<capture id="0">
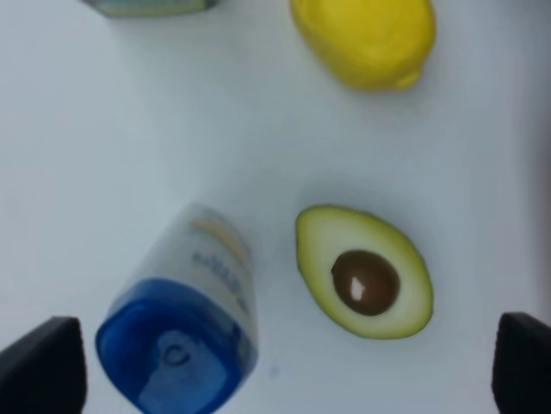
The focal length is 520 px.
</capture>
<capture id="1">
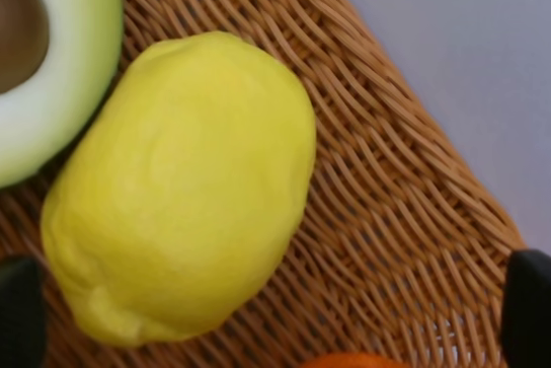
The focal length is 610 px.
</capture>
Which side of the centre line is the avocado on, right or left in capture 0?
right
